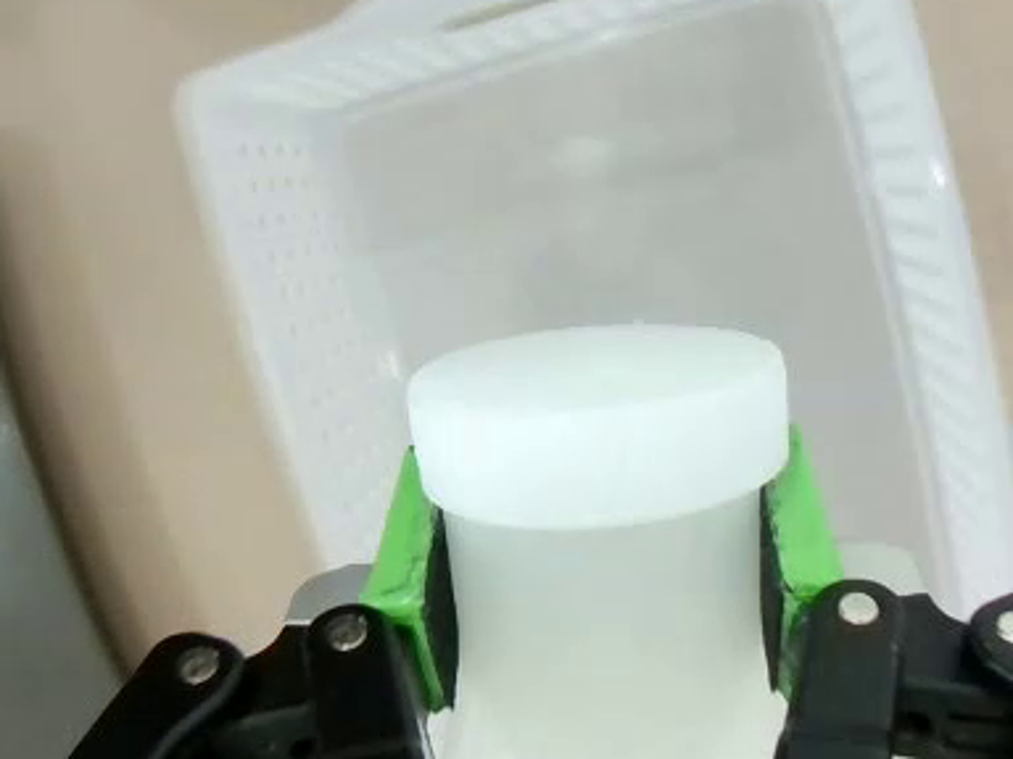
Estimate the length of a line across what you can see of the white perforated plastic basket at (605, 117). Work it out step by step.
Real span ~ 21.2 cm
Edges: (262, 391), (961, 219)
Span in pixels = sqrt((961 - 262)**2 + (391 - 219)**2) = 720 px
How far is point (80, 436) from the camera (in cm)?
37.7
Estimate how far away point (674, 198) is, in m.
0.334
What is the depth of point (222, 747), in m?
0.096
